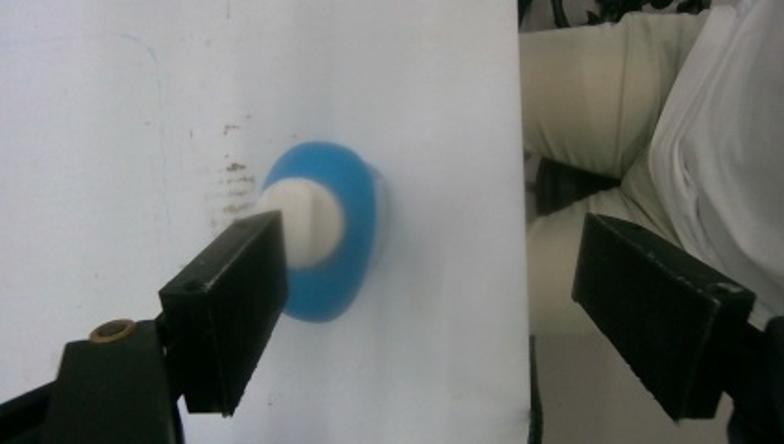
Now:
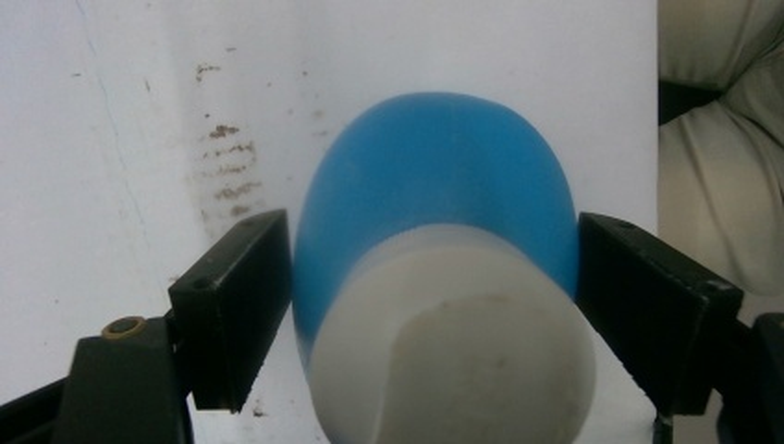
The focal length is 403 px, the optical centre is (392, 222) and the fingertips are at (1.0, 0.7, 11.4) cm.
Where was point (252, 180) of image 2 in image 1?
[249, 201]
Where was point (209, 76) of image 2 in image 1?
[232, 132]
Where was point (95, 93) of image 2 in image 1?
[156, 135]
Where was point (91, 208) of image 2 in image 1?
[136, 210]
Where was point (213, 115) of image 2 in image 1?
[230, 156]
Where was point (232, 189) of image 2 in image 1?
[235, 206]
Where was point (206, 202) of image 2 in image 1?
[216, 213]
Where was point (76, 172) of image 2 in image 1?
[131, 185]
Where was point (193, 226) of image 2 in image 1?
[203, 229]
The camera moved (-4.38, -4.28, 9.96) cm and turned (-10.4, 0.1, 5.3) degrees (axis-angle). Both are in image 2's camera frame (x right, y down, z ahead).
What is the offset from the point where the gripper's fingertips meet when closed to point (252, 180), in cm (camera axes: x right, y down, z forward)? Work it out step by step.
Match in image 1: (249, 201)
Lens distortion: small
Without the rotation = (249, 201) rotated by (10.4, -0.1, -5.3) degrees = (240, 140)
Disparity in y = 140 - 180 = -40 px
Pixels from centre = 140 - 222 = -82 px
Depth = (focal length * move down - pixels from centre * move ahead) / disparity = (403 * (-4.28) - (-82) * 9.96) / (-40) = (-1724.84 - (-816.72)) / (-40) = -908.12 / (-40) = 22.7 cm
Right of the camera = (x - centre x) * depth / focal length = (252 - 392) * 22.7 / 403 = -7.9 cm
Down from the camera = (y - centre y) * depth / focal length = (180 - 222) * 22.7 / 403 = -2.4 cm
Offset = (right, down, depth) - fingertips = (-7.9, -2.4, 22.7) - (1.0, 0.7, 11.4) = (-8.9, -3.1, 11.3) cm
Between the fingers? no
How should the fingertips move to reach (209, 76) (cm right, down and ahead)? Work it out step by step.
Match in image 1: (232, 132)
Lens distortion: small
Without the rotation = (232, 132) rotated by (10.4, -0.1, -5.3) degrees = (211, 68)
Disparity in y = 68 - 76 = -8 px, too small to triangulate
Depth: about 21.8 cm
Right of the camera = (x - centre x) * depth / focal length = (209 - 392) * 21.8 / 403 = -9.9 cm
Down from the camera = (y - centre y) * depth / focal length = (76 - 222) * 21.8 / 403 = -7.9 cm
Offset = (right, down, depth) - fingertips = (-9.9, -7.9, 21.8) - (1.0, 0.7, 11.4) = (-10.9, -8.6, 10.4) cm
Between the fingers? no
